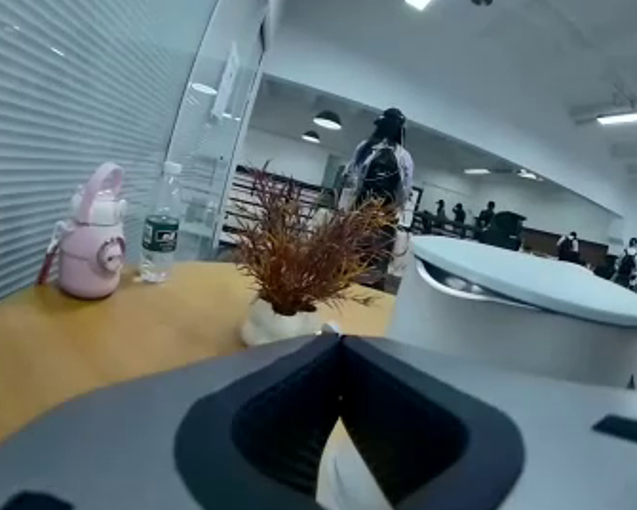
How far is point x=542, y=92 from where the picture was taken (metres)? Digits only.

3.34

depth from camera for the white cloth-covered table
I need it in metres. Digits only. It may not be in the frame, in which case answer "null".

null

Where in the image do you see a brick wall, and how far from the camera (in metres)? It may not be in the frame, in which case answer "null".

null

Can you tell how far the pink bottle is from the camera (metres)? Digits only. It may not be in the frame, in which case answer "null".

0.36

